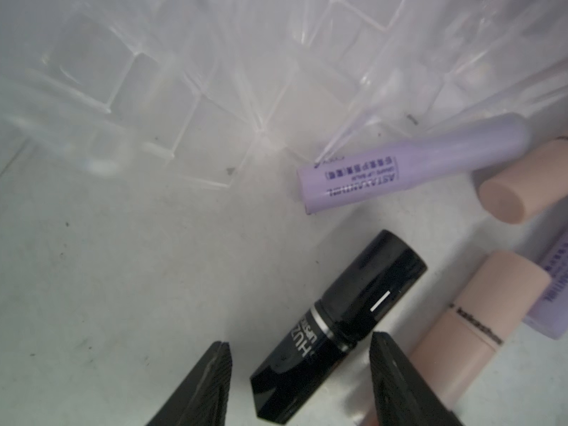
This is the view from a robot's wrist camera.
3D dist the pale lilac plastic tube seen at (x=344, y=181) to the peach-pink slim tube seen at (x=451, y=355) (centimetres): 6.8
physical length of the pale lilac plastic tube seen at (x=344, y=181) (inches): 3.4
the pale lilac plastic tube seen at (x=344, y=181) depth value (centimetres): 8.4
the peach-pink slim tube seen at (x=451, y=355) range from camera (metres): 0.083
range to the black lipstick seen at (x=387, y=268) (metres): 0.084
